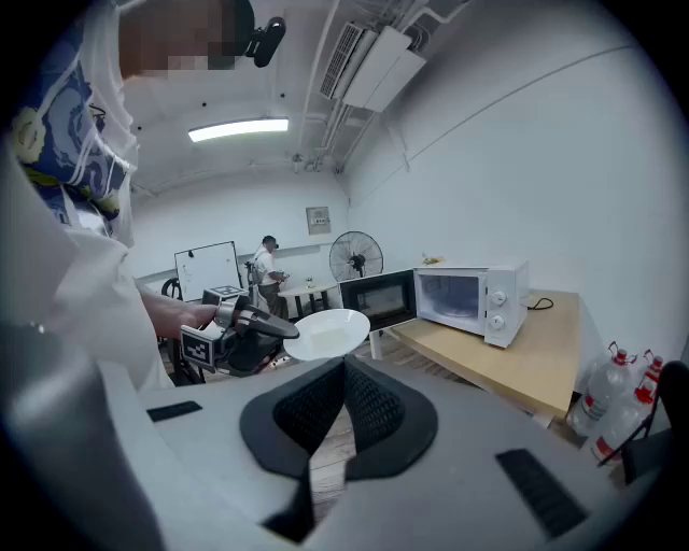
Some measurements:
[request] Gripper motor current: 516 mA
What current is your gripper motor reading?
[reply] My gripper motor current is reading 516 mA.
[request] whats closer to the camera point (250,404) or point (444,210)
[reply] Point (250,404).
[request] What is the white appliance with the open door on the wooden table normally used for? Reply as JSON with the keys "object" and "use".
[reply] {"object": "microwave oven", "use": "heating or cooking food"}
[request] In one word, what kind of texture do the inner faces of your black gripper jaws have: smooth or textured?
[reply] Textured
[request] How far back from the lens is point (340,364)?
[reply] 0.3 feet.
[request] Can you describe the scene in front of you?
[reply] I'm in a white-walled room where a person close by on the left is using a hand-held gripper next to a white dish, near a microwave with its door open on a wooden table. Further back, another person stands by a small table, with a large fan and a whiteboard nearby. Large clear bottles with red caps sit on the right.
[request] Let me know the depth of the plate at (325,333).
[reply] 0.9 feet.
